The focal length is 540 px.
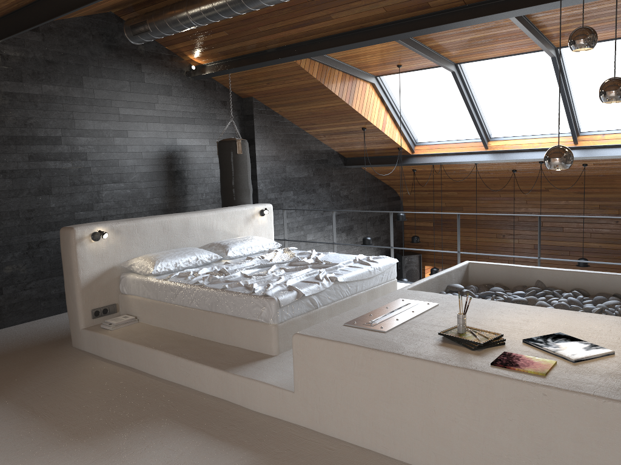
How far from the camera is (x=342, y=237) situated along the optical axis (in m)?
10.3

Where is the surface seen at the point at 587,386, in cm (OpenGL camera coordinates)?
(118, -66, -229)

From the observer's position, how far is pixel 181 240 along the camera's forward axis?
5.60 m

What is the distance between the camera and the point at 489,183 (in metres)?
10.1

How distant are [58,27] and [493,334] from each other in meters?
5.63

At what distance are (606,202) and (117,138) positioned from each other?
8134mm

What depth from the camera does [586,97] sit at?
7.26 m

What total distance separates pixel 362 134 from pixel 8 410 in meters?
6.62

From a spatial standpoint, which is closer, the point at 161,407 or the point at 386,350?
the point at 386,350

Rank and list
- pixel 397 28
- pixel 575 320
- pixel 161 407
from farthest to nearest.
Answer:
pixel 397 28 > pixel 161 407 > pixel 575 320

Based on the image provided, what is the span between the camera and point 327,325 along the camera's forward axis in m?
3.32

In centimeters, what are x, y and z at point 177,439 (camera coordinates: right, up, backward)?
(-78, -123, -316)

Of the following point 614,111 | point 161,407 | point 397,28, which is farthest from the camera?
point 614,111

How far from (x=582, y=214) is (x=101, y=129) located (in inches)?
324

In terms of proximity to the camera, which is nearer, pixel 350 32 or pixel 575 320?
pixel 575 320

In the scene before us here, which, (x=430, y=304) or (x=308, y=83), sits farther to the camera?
(x=308, y=83)

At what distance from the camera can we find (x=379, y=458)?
287cm

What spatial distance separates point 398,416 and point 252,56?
5.32 metres

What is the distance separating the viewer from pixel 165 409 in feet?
11.7

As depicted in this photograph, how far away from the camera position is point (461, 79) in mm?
7661

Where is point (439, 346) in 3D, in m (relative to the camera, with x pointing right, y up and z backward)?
(0.68, -0.61, -2.86)

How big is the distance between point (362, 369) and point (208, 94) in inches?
230

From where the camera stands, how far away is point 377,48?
693cm
